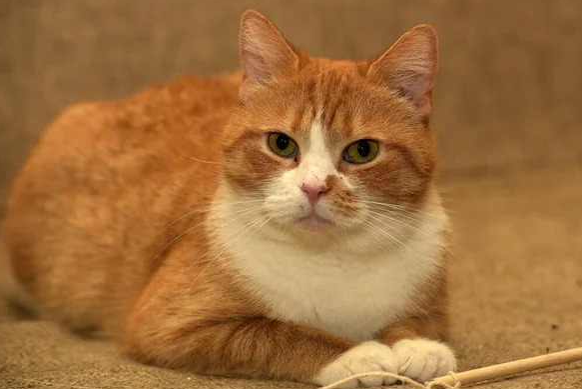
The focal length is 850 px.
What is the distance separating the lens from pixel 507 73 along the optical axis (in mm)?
5147

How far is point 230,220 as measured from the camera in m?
2.46

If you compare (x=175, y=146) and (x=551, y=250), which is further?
(x=551, y=250)

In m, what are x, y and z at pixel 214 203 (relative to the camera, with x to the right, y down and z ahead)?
(-0.23, 0.03, 2.54)

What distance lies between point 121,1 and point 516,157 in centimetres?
248

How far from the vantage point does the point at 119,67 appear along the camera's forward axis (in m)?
4.73

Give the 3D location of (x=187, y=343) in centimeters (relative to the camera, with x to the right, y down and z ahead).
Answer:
(-29, 41, 235)

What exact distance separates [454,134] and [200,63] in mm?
1582

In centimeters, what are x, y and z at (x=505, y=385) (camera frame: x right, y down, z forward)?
(54, 48, 214)

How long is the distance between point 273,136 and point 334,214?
0.32m

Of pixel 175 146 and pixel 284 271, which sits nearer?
pixel 284 271

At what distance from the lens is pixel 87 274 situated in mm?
3014

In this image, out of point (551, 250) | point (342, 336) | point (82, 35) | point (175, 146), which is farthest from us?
point (82, 35)

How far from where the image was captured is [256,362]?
2269 mm

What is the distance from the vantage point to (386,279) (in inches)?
94.7

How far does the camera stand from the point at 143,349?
8.03ft

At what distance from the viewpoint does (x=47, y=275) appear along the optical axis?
125 inches

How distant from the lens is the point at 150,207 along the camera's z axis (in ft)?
9.43

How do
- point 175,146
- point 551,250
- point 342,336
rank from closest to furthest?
point 342,336
point 175,146
point 551,250

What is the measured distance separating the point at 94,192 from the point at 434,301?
1.32m

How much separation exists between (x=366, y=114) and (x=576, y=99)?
3.30 metres

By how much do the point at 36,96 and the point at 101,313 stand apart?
2.05 metres

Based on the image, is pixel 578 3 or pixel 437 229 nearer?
pixel 437 229
